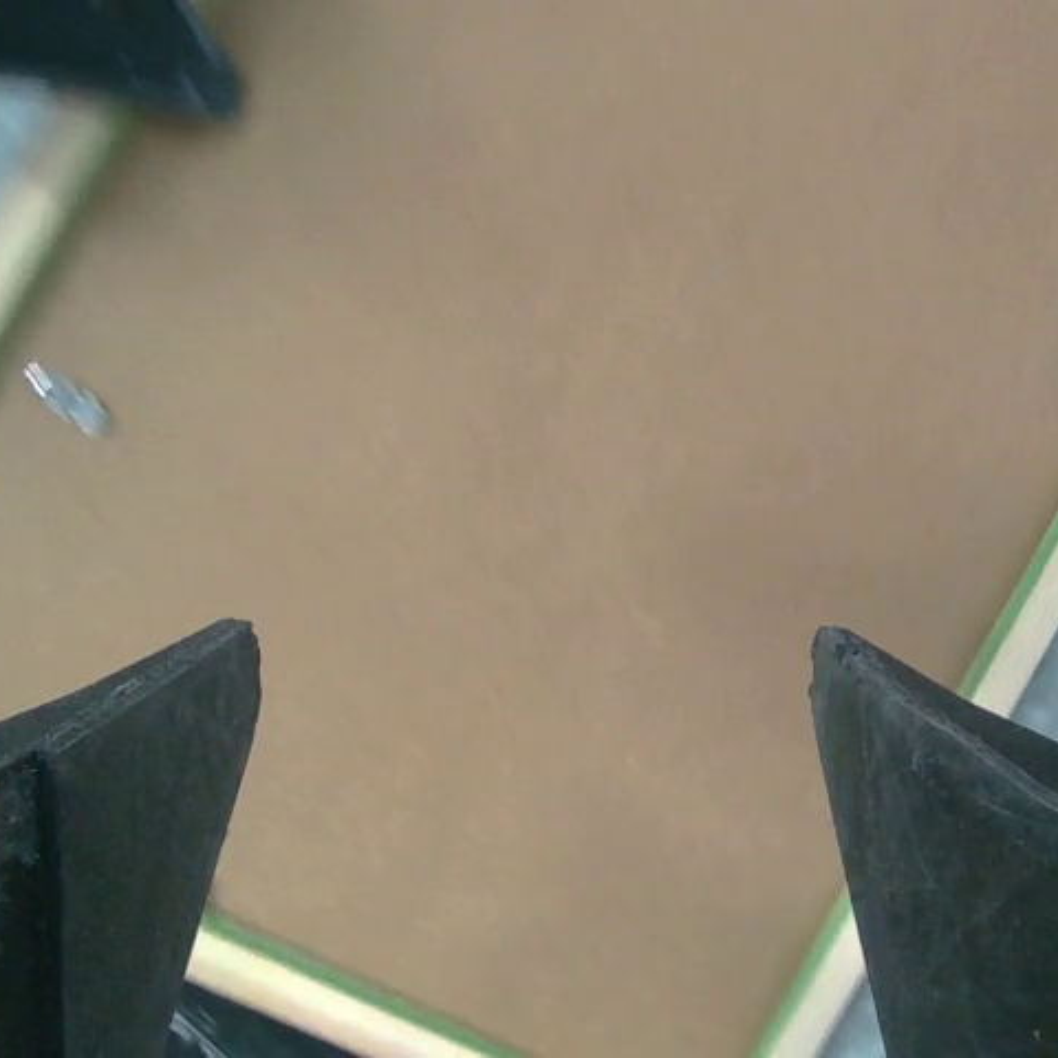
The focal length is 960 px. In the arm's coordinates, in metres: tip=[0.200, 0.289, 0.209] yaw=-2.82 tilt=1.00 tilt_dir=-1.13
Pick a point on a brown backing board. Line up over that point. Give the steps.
Brown backing board: pixel (587, 340)
Where the gripper would land: (648, 641)
Gap right in the image ~ -0.014 m
Gap up in the image ~ 0.090 m
Image right, in the arm's axes = (cos(yaw), sin(yaw)) = (cos(-2.82), sin(-2.82)) = (-0.949, -0.316)
Image up, in the arm's axes = (-sin(yaw), cos(yaw)) = (0.316, -0.949)
Move = gap right * image right + gap up * image up = -0.014 * (-0.949, -0.316) + 0.090 * (0.316, -0.949) = (0.042, -0.081) m
Goal = tip + move = (0.200, 0.289) + (0.042, -0.081) = (0.242, 0.208) m
Length of the move = sqrt(0.042**2 + (-0.081)**2) = 0.091 m
Lined up to begin with (within 0.02 m)? 0.091 >= 0.02, so no
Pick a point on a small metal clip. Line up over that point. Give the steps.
Small metal clip: pixel (67, 397)
Where the gripper would land: (648, 641)
Gap right in the image ~ -0.154 m
Gap up in the image ~ 0.068 m
Image right, in the arm's axes = (cos(yaw), sin(yaw)) = (cos(-2.82), sin(-2.82)) = (-0.949, -0.316)
Image up, in the arm's axes = (-sin(yaw), cos(yaw)) = (0.316, -0.949)
Move = gap right * image right + gap up * image up = -0.154 * (-0.949, -0.316) + 0.068 * (0.316, -0.949) = (0.168, -0.016) m
Goal = tip + move = (0.200, 0.289) + (0.168, -0.016) = (0.368, 0.273) m
Length of the move = sqrt(0.168**2 + (-0.016)**2) = 0.169 m
Lined up to begin with (within 0.02 m)? 0.169 >= 0.02, so no
